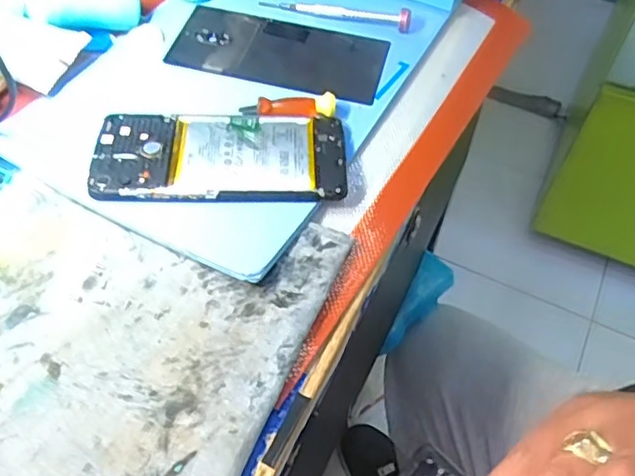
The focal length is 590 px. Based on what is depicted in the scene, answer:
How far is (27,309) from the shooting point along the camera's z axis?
332 mm

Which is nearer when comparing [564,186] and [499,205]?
[564,186]

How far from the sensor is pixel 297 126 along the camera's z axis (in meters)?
0.40

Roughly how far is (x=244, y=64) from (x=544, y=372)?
38.6 cm

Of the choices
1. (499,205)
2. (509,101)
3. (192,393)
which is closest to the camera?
(192,393)

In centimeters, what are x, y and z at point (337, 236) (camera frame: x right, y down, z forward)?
(1.2, -0.1, 35.8)

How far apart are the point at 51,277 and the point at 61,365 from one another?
57 millimetres

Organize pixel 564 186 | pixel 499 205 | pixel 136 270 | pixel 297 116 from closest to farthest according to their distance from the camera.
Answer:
pixel 136 270
pixel 297 116
pixel 564 186
pixel 499 205

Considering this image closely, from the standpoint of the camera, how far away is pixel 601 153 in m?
1.08

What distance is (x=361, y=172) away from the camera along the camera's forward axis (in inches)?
15.63

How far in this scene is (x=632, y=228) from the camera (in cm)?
119.6

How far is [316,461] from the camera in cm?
50.0

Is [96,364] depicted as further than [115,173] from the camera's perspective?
No

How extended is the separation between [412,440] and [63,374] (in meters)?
0.43

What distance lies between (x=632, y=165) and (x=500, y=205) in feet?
1.12

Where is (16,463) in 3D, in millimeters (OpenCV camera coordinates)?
(-146, 109, 287)

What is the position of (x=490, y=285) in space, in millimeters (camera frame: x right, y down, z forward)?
(378, 102, 1291)

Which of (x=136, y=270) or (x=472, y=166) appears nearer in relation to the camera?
(x=136, y=270)

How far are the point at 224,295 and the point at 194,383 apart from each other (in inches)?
2.03

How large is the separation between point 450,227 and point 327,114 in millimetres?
974

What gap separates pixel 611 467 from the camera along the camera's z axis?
179 mm

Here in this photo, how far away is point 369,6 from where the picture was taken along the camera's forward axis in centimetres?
51.6

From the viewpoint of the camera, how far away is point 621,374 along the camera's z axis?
1.16m
